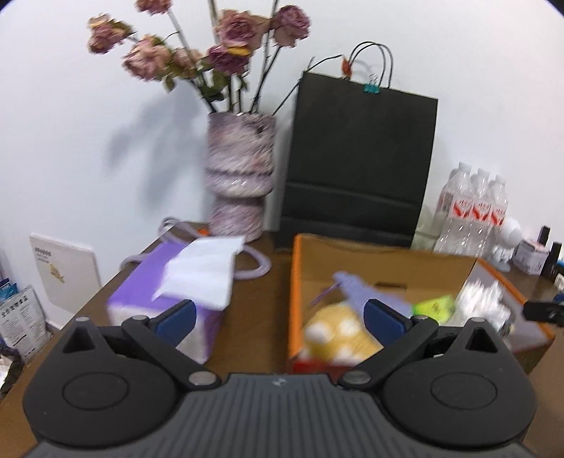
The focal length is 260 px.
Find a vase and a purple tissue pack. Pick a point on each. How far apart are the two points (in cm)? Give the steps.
Vase: pixel (239, 161), depth ~ 42.9 cm
Purple tissue pack: pixel (132, 299), depth ~ 21.2 cm
Offset across the image ~ 19.8 cm
Depth offset = 42.9 - 21.2 = 21.7 cm
Distance = sqrt(offset across the image**2 + depth offset**2) = sqrt(19.8**2 + 21.7**2) = 29.4 cm
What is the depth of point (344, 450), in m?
0.036
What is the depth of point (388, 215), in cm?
45.2
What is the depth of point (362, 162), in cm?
43.0
